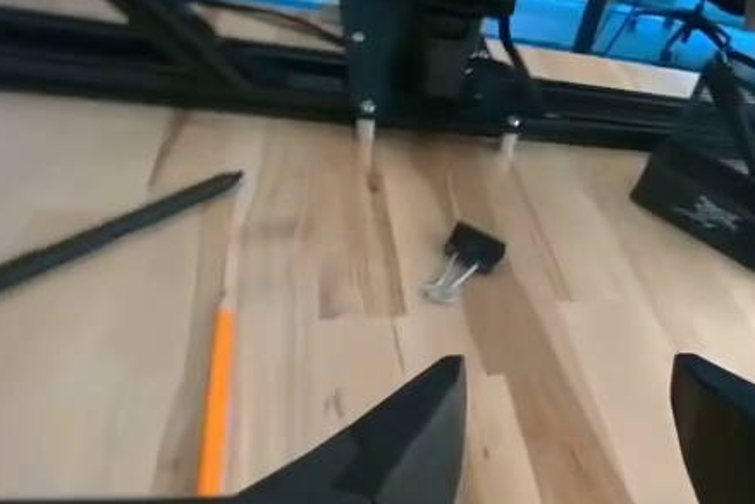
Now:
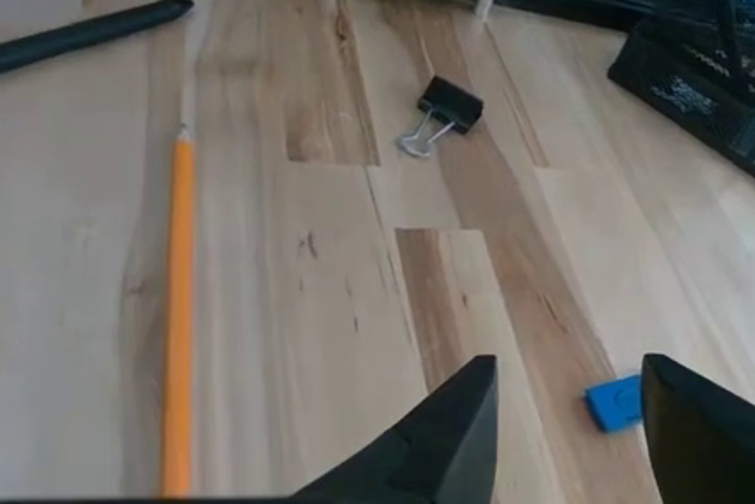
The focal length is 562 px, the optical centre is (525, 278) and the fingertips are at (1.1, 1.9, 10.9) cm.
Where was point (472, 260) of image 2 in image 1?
[494, 409]
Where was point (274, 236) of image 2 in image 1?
[302, 398]
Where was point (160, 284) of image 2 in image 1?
[193, 458]
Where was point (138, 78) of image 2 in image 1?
[190, 251]
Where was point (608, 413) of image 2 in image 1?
out of view
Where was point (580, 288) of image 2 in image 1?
[607, 433]
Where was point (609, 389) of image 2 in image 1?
out of view
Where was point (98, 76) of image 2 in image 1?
[156, 252]
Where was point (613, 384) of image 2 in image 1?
out of view
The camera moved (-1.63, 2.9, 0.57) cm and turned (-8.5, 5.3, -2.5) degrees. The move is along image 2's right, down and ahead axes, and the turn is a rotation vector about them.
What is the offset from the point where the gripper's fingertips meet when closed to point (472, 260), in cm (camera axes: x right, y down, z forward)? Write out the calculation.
In image 1: (494, 409)
Lens distortion: small
Corrected for the turn = (494, 409) rotated by (8.5, -5.3, 2.5) degrees = (439, 322)
Shift in y = 322 - 260 = 62 px
Pixels from centre = 322 - 278 = 44 px
Depth = (focal length × move down - pixels from centre × move ahead) / shift = (562 × 2.9 - 44 × 0.57) / 62 = (1629.8 - 25.08) / 62 = 1604.72 / 62 = 25.9 cm
Right of the camera = (x - centre x) × depth / focal length = (472 - 525) × 25.9 / 562 = -2.4 cm
Down from the camera = (y - centre y) × depth / focal length = (260 - 278) × 25.9 / 562 = -0.8 cm
From the fingertips = (right, down, depth) - fingertips = (-2.4, -0.8, 25.9) - (1.1, 1.9, 10.9) = (-3.5, -2.7, 15.0) cm
If I closed now, would that point be between the fingertips? no
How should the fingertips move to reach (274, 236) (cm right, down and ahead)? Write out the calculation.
In image 1: (302, 398)
Lens distortion: small
Corrected for the turn = (302, 398) rotated by (8.5, -5.3, 2.5) degrees = (241, 305)
Shift in y = 305 - 236 = 69 px
Pixels from centre = 305 - 278 = 27 px
Depth = (focal length × move down - pixels from centre × move ahead) / shift = (562 × 2.9 - 27 × 0.57) / 69 = (1629.8 - 15.39) / 69 = 1614.41 / 69 = 23.4 cm
Right of the camera = (x - centre x) × depth / focal length = (274 - 525) × 23.4 / 562 = -10.5 cm
Down from the camera = (y - centre y) × depth / focal length = (236 - 278) × 23.4 / 562 = -1.7 cm
From the fingertips = (right, down, depth) - fingertips = (-10.5, -1.7, 23.4) - (1.1, 1.9, 10.9) = (-11.6, -3.6, 12.5) cm
If I closed now, would that point be between the fingertips? no
